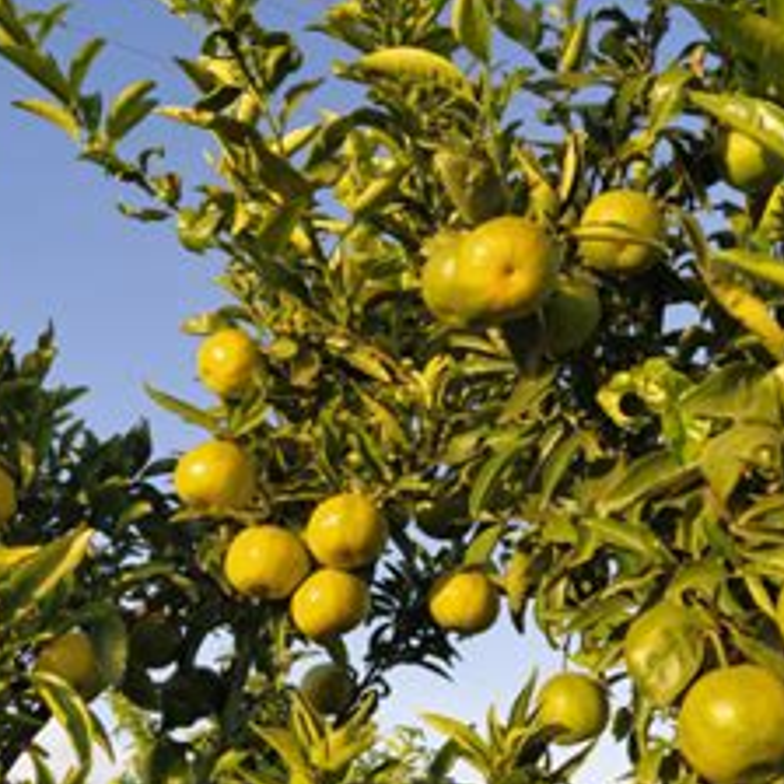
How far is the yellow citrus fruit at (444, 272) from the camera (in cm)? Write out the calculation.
Edge pixels: (446, 231), (452, 327)
Real size ≈ 5.6 cm
Size in pixels = √((452 − 446)² + (327 − 231)²) = 96 px
Focal length ≈ 1230 px
Depth = focal length × real size ÷ size in pixels = 1230 × 5.6 ÷ 96 = 71.8 cm
